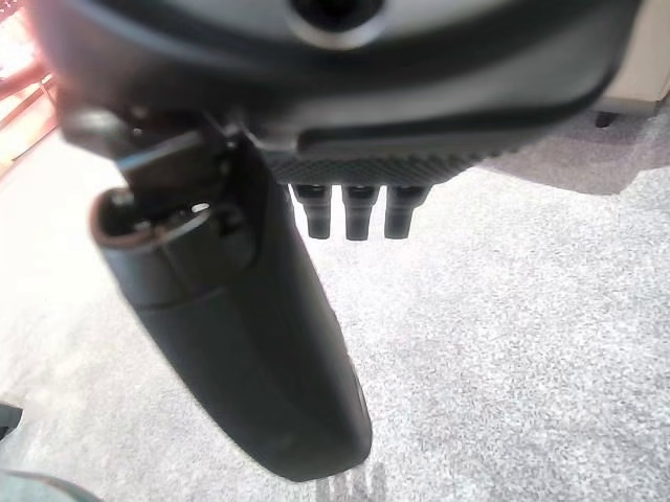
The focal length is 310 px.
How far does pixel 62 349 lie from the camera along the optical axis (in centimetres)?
83.2

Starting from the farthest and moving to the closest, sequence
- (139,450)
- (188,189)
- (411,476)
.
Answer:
(139,450), (411,476), (188,189)

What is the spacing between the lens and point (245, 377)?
73mm

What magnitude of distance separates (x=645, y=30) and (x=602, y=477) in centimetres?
53.8

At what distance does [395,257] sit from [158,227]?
0.553 metres

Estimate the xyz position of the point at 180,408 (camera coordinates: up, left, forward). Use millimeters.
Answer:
(-272, 281, 589)

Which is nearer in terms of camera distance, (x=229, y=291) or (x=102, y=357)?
(x=229, y=291)

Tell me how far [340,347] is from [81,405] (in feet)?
2.852

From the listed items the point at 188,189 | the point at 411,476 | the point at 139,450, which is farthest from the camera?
the point at 139,450

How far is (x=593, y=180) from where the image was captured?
20.45 inches

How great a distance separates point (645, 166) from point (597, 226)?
0.140 meters

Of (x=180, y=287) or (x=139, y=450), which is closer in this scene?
(x=180, y=287)

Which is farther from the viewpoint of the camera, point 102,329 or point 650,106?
point 102,329

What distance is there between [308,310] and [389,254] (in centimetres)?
53.6

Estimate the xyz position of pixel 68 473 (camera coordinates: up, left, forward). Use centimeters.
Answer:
(-40.7, 50.8, 60.4)

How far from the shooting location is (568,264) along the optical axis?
459 mm

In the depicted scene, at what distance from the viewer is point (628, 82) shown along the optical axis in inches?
17.77

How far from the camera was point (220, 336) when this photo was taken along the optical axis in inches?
2.67

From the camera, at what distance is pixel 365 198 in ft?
0.440

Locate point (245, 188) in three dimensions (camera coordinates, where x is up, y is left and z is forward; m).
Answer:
(0.014, 0.017, 0.062)

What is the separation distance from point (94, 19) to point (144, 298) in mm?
45

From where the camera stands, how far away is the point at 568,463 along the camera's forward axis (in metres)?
0.348

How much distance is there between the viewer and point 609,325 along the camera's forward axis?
399 mm
